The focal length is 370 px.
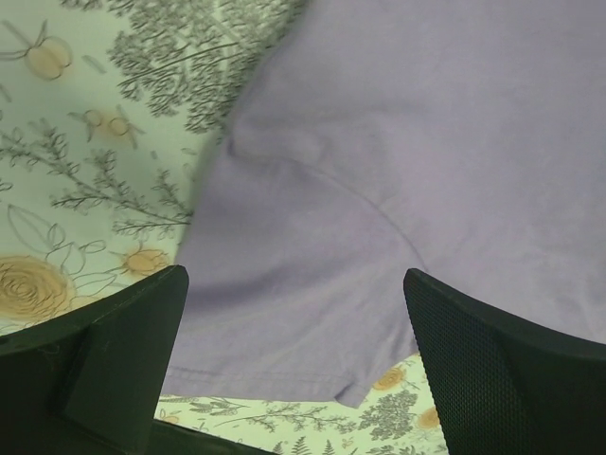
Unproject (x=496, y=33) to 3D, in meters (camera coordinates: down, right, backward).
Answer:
(-0.090, 0.092, -0.167)

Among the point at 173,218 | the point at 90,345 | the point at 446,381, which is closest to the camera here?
the point at 90,345

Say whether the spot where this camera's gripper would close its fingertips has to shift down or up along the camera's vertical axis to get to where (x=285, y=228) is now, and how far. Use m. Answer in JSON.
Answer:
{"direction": "up", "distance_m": 0.019}

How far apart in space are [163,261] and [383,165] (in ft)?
0.395

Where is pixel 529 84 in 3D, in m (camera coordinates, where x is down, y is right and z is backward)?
(-0.074, 0.119, -0.187)

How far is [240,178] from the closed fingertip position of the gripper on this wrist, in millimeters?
53

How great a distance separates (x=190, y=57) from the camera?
0.139 meters

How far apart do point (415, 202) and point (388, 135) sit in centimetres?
4.6

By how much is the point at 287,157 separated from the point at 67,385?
125 millimetres

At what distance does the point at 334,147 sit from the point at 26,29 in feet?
0.404

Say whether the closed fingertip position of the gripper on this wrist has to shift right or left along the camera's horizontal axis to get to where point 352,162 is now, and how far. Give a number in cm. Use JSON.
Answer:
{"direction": "right", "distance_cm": 2.9}

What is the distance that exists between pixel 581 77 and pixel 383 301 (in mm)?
166

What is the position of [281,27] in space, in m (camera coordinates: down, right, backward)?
(-0.079, -0.005, -0.142)

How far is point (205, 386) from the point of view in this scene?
242 mm

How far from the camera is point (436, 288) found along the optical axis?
0.117 m

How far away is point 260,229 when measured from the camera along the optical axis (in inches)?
7.45

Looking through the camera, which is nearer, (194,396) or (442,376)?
(442,376)

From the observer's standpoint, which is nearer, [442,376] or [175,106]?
[442,376]

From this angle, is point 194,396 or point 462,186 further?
point 194,396

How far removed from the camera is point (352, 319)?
0.809ft

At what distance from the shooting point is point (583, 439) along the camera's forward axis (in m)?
0.060

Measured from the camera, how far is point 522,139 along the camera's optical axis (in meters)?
0.204

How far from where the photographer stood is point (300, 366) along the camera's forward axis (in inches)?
10.15

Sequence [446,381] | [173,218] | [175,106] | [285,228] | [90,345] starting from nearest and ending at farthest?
[90,345], [446,381], [175,106], [173,218], [285,228]

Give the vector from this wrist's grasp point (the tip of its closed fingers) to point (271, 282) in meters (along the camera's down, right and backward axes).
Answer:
(0.011, -0.012, -0.061)

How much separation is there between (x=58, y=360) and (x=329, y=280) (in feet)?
0.536

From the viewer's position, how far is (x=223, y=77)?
0.146m
